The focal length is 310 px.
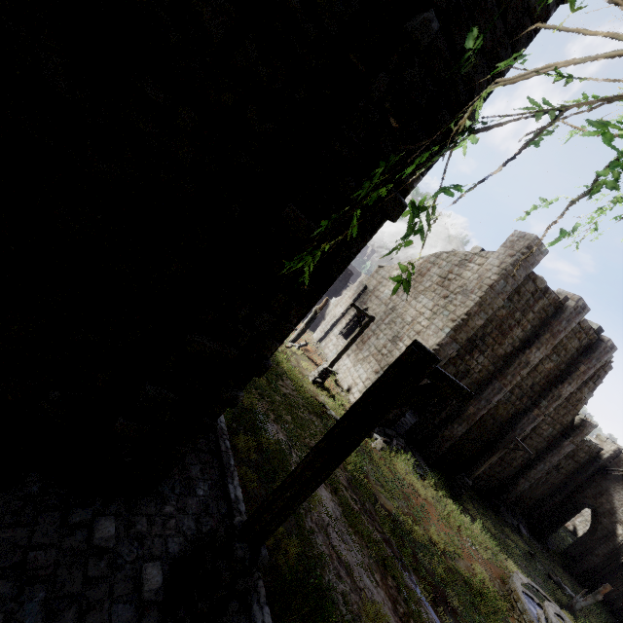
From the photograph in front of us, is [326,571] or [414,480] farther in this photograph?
[414,480]

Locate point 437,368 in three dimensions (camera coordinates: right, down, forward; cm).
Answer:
(153, 69, 377)

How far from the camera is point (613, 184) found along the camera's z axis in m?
1.20

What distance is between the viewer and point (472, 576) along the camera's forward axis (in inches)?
437

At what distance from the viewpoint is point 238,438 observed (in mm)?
8742

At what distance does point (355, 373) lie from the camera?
64.3ft

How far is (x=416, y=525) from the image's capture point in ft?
38.0

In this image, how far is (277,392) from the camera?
42.4 ft

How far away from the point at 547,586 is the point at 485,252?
1737 cm

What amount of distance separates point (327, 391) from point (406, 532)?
24.2 feet

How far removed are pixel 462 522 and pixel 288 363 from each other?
11.3 m

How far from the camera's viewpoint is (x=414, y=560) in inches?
385

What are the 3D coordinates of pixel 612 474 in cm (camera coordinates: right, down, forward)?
(2225, 1204, 2300)

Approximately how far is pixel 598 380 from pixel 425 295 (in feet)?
41.4

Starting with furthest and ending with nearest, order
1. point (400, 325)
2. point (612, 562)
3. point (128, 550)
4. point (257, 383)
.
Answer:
point (612, 562)
point (400, 325)
point (257, 383)
point (128, 550)

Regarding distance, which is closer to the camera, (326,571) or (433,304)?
(326,571)

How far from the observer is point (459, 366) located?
1691 centimetres

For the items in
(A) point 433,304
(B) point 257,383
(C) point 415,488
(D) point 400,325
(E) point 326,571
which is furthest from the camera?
(D) point 400,325

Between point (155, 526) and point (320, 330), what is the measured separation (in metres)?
21.0

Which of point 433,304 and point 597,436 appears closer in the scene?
point 433,304

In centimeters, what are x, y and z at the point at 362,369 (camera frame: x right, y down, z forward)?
(316, 359, 1928)

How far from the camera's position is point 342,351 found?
16.4 metres

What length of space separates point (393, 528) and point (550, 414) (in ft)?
52.6
